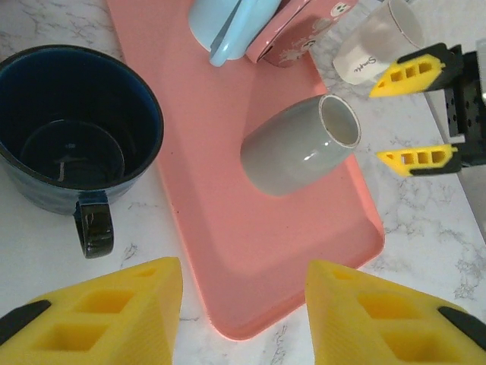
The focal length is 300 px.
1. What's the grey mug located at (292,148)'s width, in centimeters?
About 7.0 centimeters
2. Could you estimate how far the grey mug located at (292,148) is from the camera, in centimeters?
About 26.2 centimeters
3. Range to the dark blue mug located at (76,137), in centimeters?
About 23.4 centimeters
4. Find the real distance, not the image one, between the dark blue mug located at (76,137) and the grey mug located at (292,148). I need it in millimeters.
About 178 millimeters
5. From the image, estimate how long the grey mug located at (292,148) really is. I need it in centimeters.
About 12.0 centimeters
